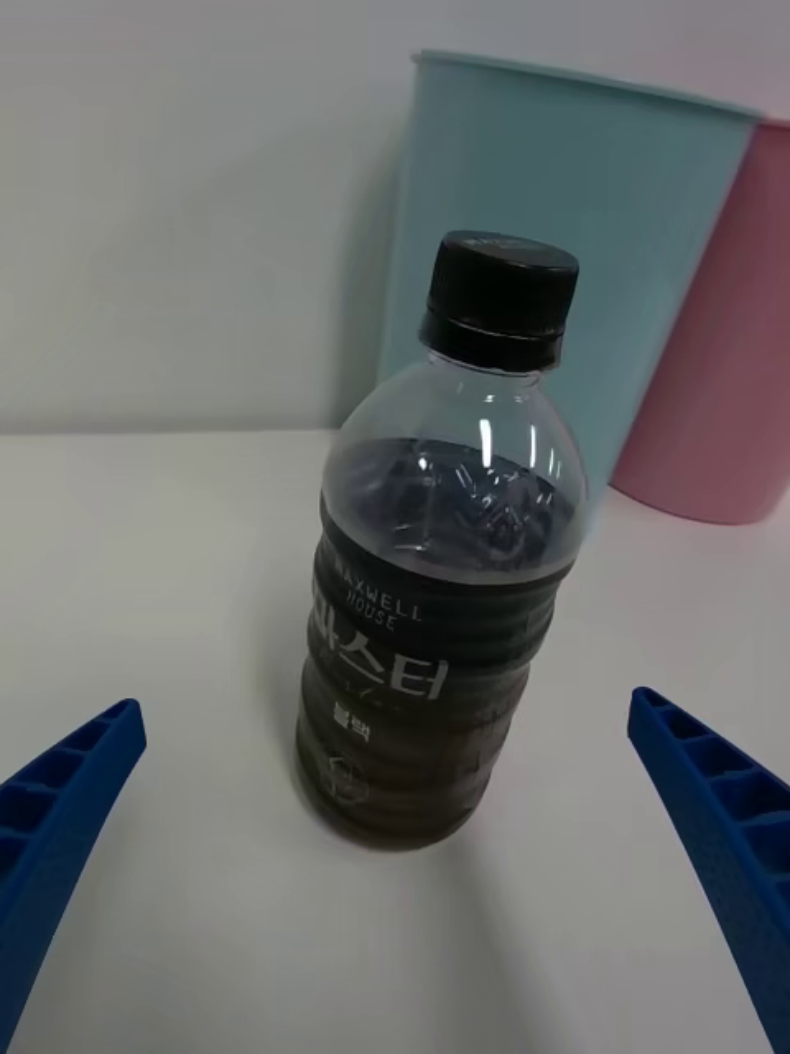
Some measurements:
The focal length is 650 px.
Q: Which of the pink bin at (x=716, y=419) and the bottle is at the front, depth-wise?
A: bottle
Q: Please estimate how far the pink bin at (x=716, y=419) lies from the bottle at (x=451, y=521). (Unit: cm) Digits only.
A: 31.8
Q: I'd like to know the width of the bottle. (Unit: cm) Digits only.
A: 6.2
